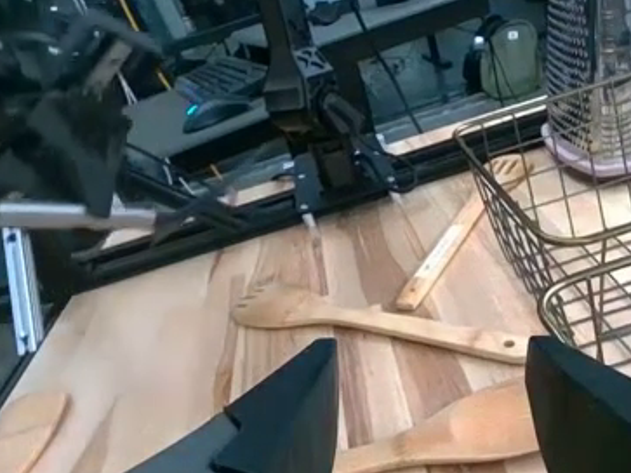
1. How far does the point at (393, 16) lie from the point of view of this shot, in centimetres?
approx. 103.5 centimetres
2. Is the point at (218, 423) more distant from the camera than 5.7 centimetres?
yes
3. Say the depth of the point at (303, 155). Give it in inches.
approx. 28.4 inches
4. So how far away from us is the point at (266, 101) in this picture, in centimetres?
approx. 63.6 centimetres
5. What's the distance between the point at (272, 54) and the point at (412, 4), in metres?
approx. 0.571 metres
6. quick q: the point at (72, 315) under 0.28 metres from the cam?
no
